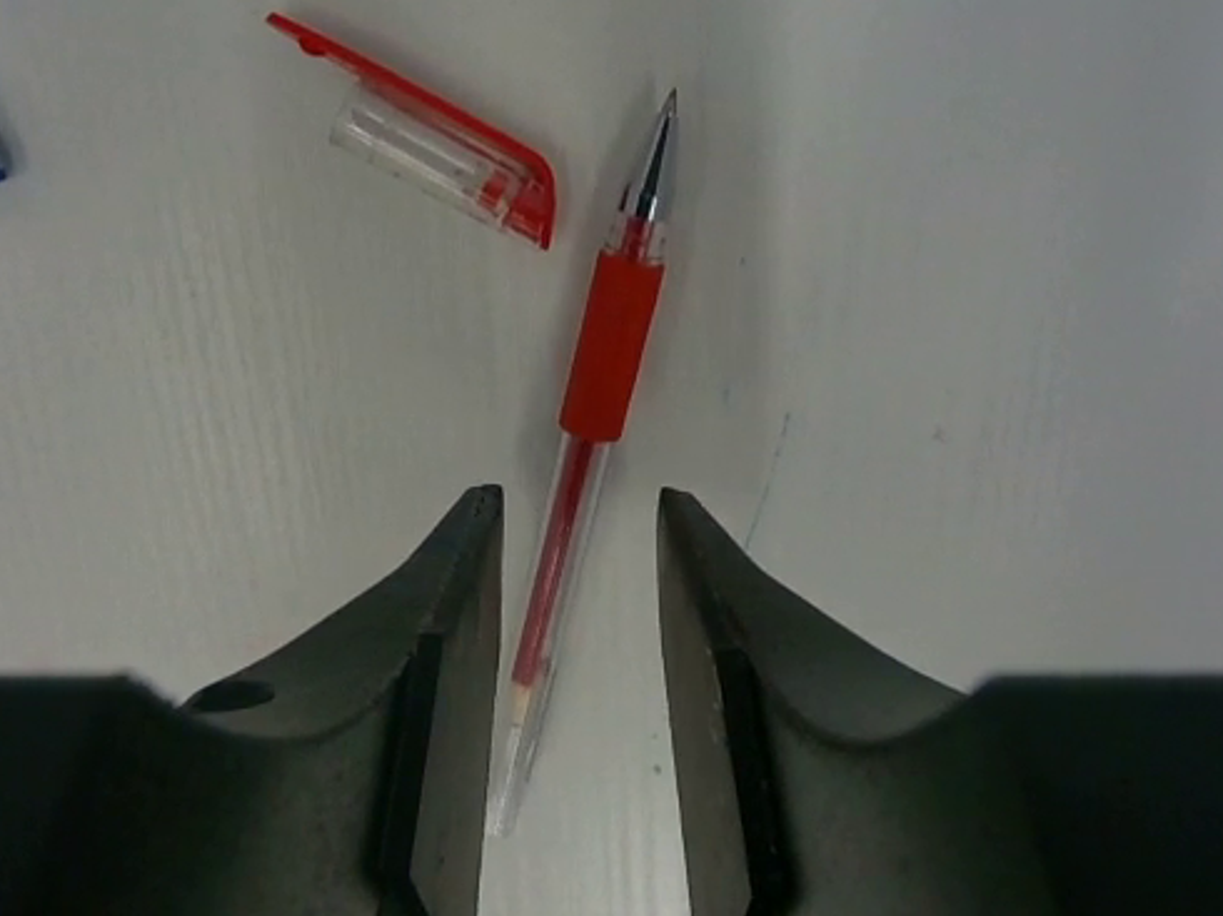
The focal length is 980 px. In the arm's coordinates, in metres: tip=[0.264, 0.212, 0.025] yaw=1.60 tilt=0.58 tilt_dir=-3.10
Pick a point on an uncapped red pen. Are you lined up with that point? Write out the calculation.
Uncapped red pen: pixel (612, 315)
Where the gripper would land: (582, 476)
Error right in the picture ≈ 0.005 m
Error up in the picture ≈ 0.028 m
Picture right, in the arm's axes = (cos(yaw), sin(yaw)) = (cos(1.60), sin(1.60)) = (-0.029, 1.000)
Picture up, in the arm's axes = (-sin(yaw), cos(yaw)) = (-1.000, -0.029)
Move = error right × picture right + error up × picture up = 0.005 × (-0.029, 1.000) + 0.028 × (-1.000, -0.029) = (-0.028, 0.004) m
Goal = tip + move = (0.264, 0.212) + (-0.028, 0.004) = (0.236, 0.216) m
Length of the move = √((-0.028)² + 0.004²) = 0.028 m
Lined up (within 0.02 m)? 0.028 ≥ 0.02, so no
